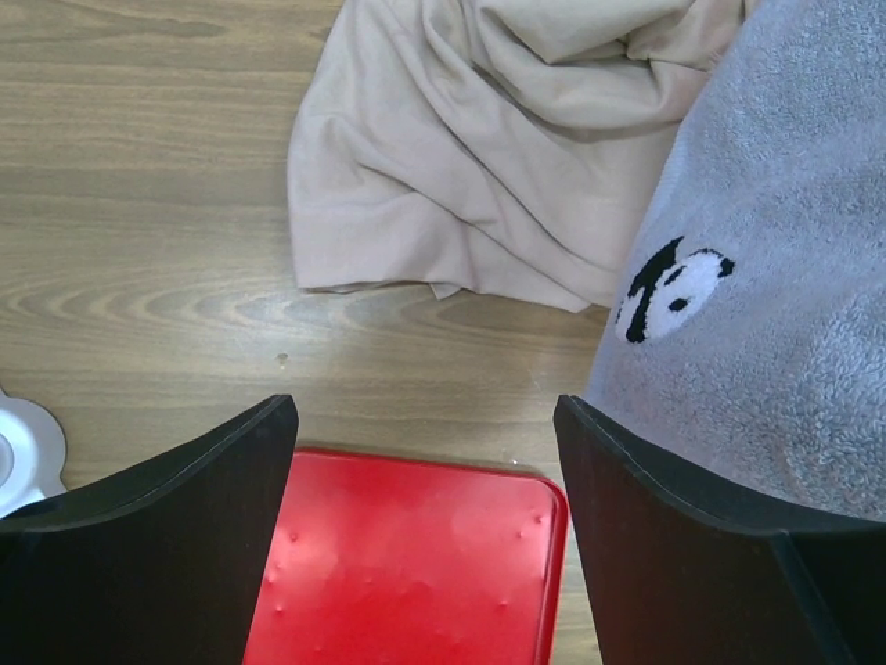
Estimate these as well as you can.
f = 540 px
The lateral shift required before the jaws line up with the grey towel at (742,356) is 85 millimeters right.
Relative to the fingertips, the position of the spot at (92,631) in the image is lower.
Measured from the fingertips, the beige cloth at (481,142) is 206 millimeters away.
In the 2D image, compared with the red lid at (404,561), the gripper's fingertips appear higher.
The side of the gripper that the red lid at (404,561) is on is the left.
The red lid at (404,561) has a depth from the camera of 329 millimeters.
